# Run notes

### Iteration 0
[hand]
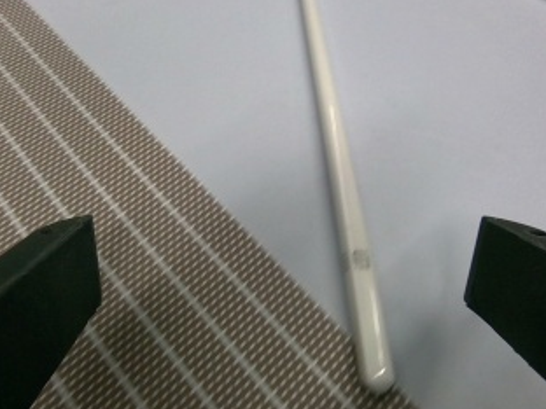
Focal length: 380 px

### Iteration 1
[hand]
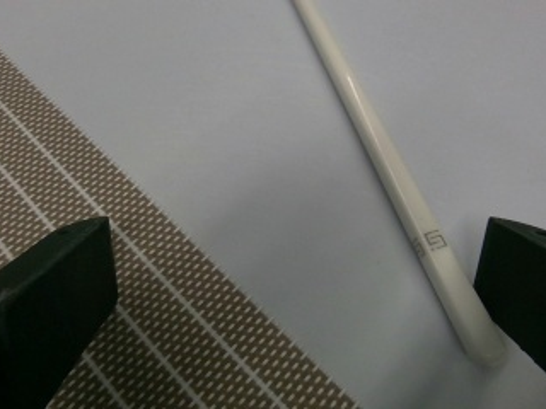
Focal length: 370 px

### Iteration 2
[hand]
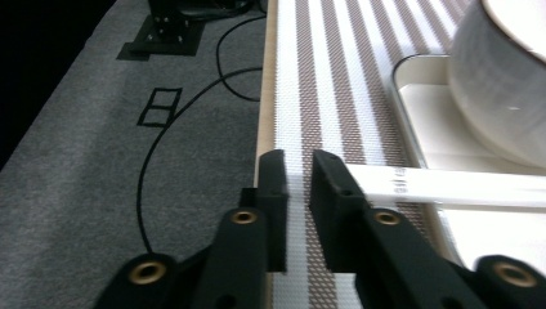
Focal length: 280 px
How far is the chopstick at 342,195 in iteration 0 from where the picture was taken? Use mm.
Close to 123 millimetres.

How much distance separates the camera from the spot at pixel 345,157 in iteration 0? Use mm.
129 millimetres or so.

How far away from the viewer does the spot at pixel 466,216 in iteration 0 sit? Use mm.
Somewhere near 123 millimetres.

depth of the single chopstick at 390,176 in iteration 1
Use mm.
About 114 millimetres.

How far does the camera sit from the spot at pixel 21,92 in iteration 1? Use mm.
The camera is 125 millimetres from the spot at pixel 21,92 in iteration 1.

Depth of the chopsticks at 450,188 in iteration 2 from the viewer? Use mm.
116 millimetres or so.

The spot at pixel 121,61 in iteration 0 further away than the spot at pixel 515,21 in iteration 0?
Nope.

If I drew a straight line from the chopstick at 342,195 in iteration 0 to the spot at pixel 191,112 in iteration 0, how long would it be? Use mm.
It comes to 61 millimetres.

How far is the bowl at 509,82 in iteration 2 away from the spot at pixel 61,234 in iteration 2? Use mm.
1053 millimetres or so.

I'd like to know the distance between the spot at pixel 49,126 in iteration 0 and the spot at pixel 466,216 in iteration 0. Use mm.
Somewhere around 143 millimetres.

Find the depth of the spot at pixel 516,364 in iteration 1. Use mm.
I'd estimate 92 millimetres.

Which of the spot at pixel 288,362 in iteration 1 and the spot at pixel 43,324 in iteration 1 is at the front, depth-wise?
The spot at pixel 43,324 in iteration 1 is nearer.

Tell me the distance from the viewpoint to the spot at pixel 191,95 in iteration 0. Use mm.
About 139 millimetres from the camera.

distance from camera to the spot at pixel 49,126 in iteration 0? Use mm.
The spot at pixel 49,126 in iteration 0 sits about 128 millimetres away.

